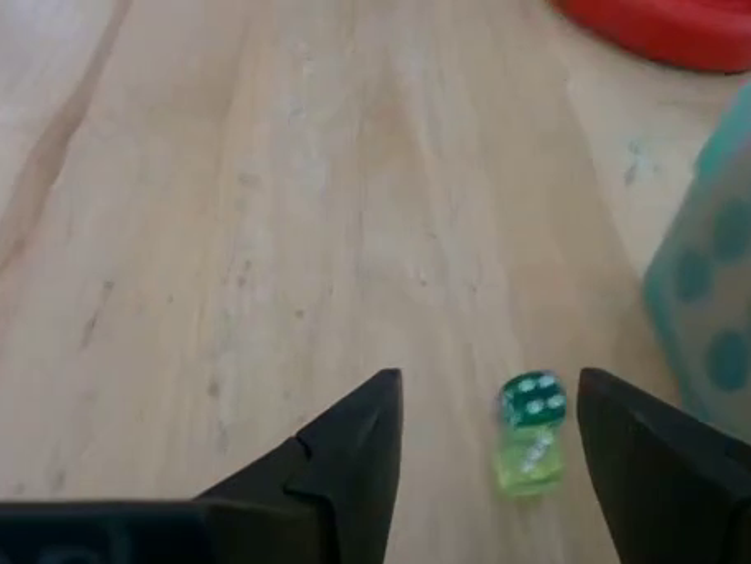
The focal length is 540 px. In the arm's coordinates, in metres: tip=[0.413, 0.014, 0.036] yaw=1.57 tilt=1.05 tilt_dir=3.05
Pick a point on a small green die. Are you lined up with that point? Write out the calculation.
Small green die: pixel (531, 394)
Spot straight below the gripper: (458, 461)
Error right in the image ≈ 0.018 m
Error up in the image ≈ 0.015 m
Image right, in the arm's axes = (cos(yaw), sin(yaw)) = (cos(1.57), sin(1.57)) = (0.001, 1.000)
Image up, in the arm's axes = (-sin(yaw), cos(yaw)) = (-1.000, 0.001)
Move = error right × image right + error up × image up = 0.018 × (0.001, 1.000) + 0.015 × (-1.000, 0.001) = (-0.015, 0.018) m
Goal = tip + move = (0.413, 0.014) + (-0.015, 0.018) = (0.398, 0.032) m
Length of the move = √((-0.015)² + 0.018²) = 0.023 m
Lined up (within 0.02 m)? 0.023 ≥ 0.02, so no
